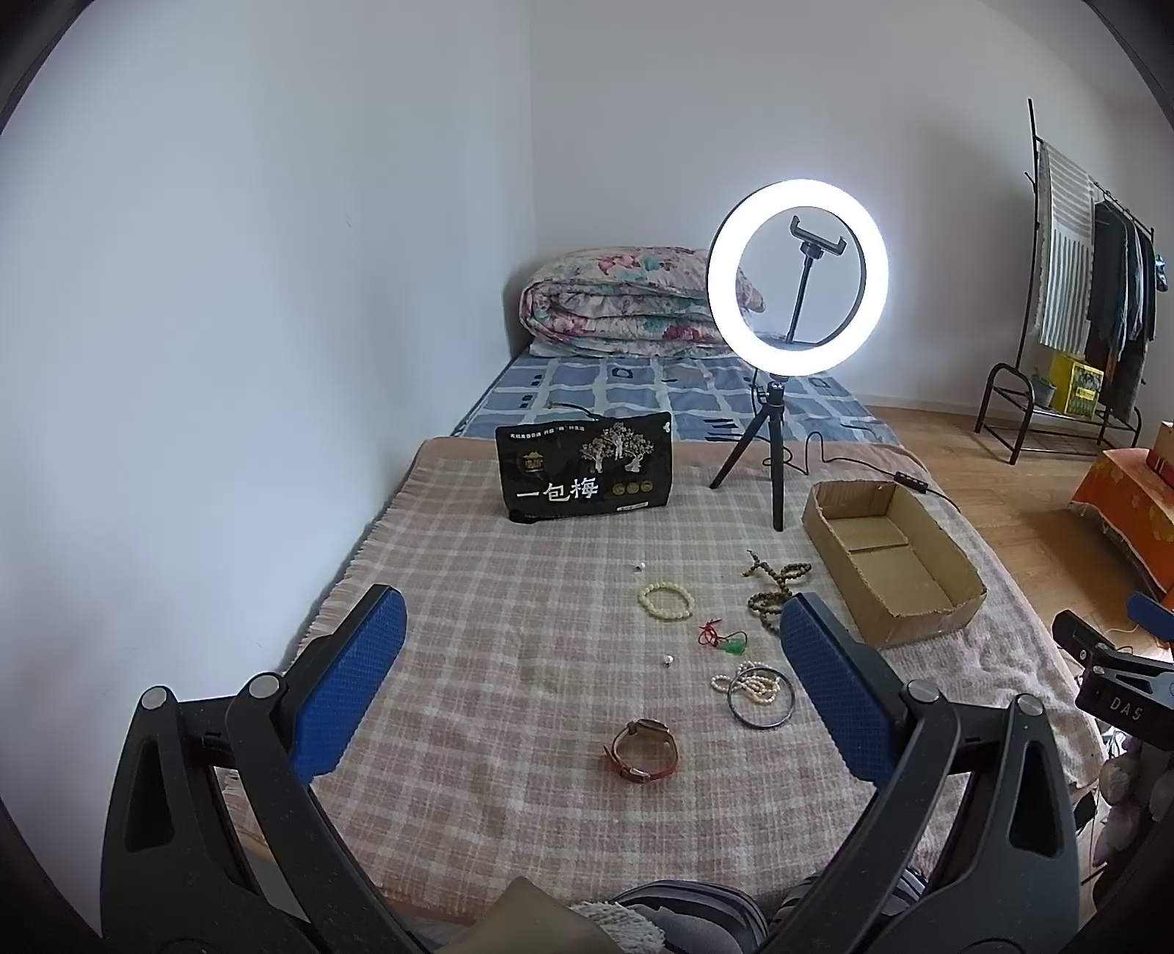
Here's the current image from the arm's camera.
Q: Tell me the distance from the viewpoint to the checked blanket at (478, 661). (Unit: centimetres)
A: 42.3
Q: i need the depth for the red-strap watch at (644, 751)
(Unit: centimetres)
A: 33.6
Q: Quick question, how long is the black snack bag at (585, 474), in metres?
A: 0.236
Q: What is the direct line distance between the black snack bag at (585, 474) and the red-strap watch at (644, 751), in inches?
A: 14.5
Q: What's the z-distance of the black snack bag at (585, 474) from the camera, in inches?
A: 24.2
